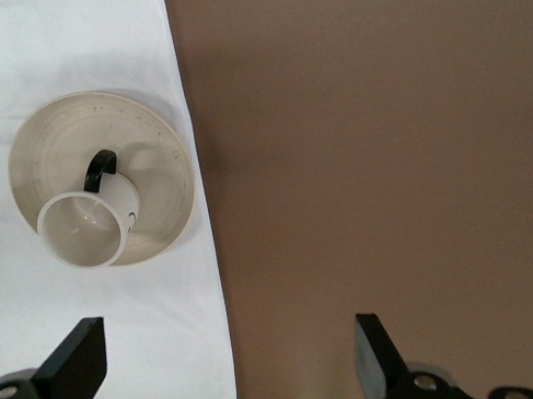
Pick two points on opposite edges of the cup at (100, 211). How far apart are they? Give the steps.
Real span ≈ 12.0 cm
Edges: (56, 256), (131, 182)
Span in the image = √((131 - 56)² + (256 - 182)²) = 105 px
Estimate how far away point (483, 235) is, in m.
0.56
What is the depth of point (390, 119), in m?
0.51
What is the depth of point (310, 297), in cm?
59.8
